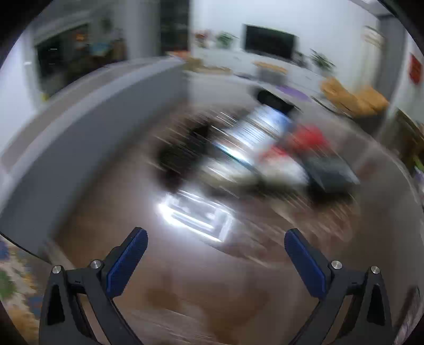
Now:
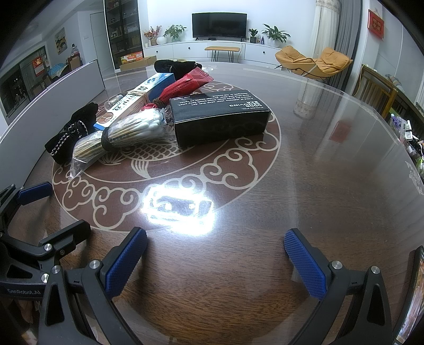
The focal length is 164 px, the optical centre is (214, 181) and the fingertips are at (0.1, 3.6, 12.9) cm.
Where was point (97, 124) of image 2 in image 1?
[222, 147]
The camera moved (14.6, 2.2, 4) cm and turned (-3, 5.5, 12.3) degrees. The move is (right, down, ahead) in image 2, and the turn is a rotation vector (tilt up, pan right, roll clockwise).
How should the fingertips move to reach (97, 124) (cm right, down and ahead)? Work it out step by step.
Match in image 1: (222, 147)
Lens distortion: too large to triangulate
Depth ≈ 16.9 cm
Right of the camera ≈ -15.8 cm
Down from the camera ≈ -7.7 cm
From the fingertips = (right, down, depth) − fingertips = (-15.8, -7.7, 16.9) − (0.1, 3.6, 12.9) = (-15.9, -11.3, 4.0) cm
Would the fingertips close on that exact spot? no
